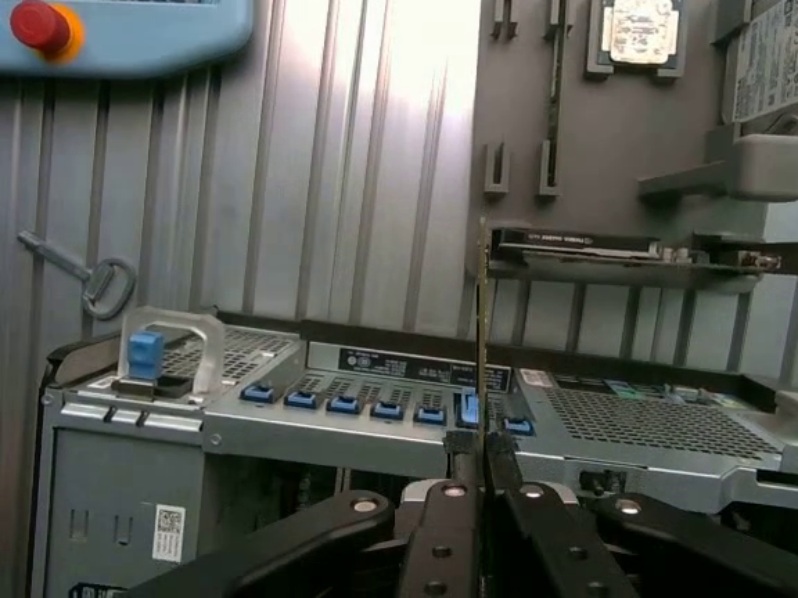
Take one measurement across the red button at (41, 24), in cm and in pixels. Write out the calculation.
Actual size ≈ 2.7 cm
Endpoints: (31, 46), (51, 6)
Size in the image = √((51 − 31)² + (46 − 6)²) = 45 px
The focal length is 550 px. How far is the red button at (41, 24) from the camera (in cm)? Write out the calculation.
Distance from the camera = focal length × actual size / size in the image = 550 × 2.7 / 45 = 33.0 cm
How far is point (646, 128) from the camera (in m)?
0.375
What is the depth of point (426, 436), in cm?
23.5
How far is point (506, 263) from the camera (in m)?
0.352
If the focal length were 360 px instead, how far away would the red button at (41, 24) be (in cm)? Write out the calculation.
Distance from the camera = focal length × actual size / size in the image = 360 × 2.7 / 45 = 21.6 cm
